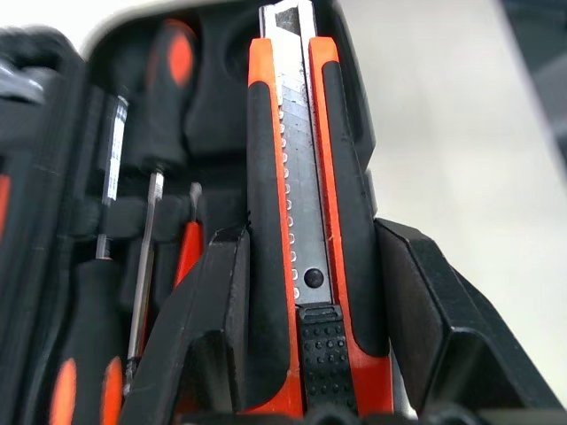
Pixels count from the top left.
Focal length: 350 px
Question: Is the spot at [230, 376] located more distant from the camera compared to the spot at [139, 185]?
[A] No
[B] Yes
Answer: [A]

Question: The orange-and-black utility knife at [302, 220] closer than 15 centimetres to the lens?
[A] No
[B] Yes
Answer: [B]

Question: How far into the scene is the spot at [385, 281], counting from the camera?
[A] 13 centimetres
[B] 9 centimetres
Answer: [B]

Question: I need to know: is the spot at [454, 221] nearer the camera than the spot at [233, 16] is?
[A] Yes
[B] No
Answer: [A]

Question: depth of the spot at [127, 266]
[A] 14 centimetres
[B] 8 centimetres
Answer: [A]

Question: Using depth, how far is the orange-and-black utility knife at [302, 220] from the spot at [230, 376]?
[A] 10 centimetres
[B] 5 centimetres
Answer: [B]

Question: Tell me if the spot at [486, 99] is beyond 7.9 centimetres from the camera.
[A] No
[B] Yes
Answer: [B]

